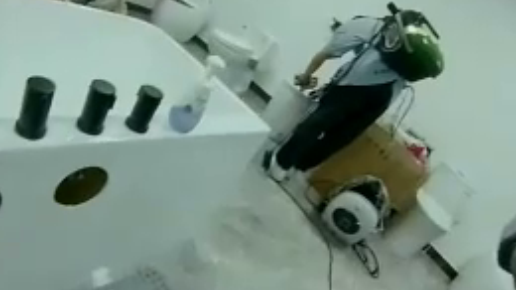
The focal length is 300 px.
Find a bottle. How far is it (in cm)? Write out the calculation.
Position in the image: (183, 116)
Edges: (175, 129), (223, 62)
Apparent size = √((223 − 175)² + (129 − 62)²) = 82 px
Real size ≈ 16.4 cm
Distance from the camera = focal length × real size ÷ apparent size = 300 × 16.4 ÷ 82 = 60.0 cm
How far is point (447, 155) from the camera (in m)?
2.218
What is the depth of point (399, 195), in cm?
185.6
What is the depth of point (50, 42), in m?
0.834
